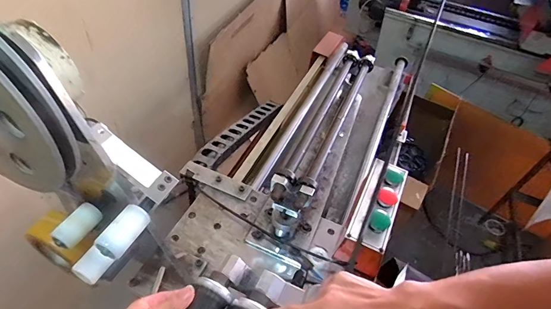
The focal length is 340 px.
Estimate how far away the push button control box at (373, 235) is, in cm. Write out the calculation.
Edge pixels: (399, 167), (356, 270)
Physical size ≈ 22.1 cm
Apparent size = √((399 − 356)² + (270 − 167)²) = 112 px
Depth = focal length × physical size / apparent size = 340 × 22.1 / 112 = 67.1 cm
